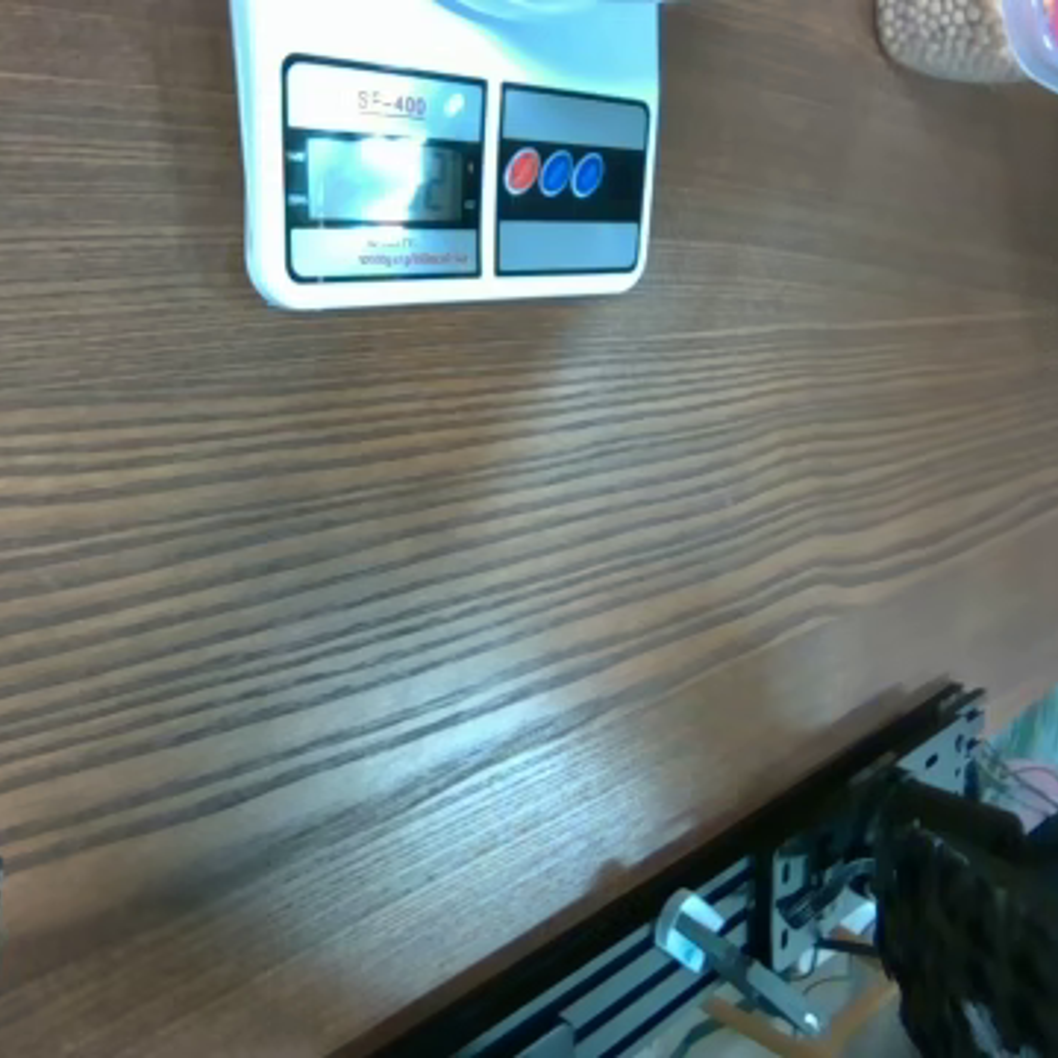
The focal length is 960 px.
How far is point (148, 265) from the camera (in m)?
0.239
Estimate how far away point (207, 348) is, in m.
0.253
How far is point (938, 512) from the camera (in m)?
0.548
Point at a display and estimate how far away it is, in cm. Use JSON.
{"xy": [386, 180], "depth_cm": 25.9}
